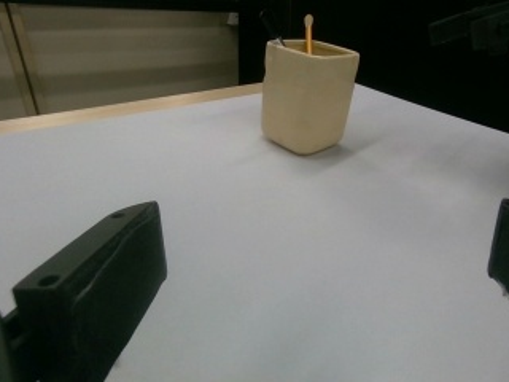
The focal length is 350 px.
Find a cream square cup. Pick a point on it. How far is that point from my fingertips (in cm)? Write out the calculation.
Where the fingertips would meet: at (322, 214), depth ≈ 11.4 cm
Cream square cup: at (310, 80), depth ≈ 34.6 cm
Forward = object depth - fingertip depth = 34.6 - 11.4 = 23.2 cm
Right of the fingertips ≈ 0.8 cm
Down from the fingertips ≈ -11.9 cm
Total distance = √(forward² + right² + down²) = √(23.2² + 0.8² + (-11.9)²) = 26.1 cm
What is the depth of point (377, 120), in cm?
53.6
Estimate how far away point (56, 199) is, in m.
0.274
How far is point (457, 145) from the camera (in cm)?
48.5
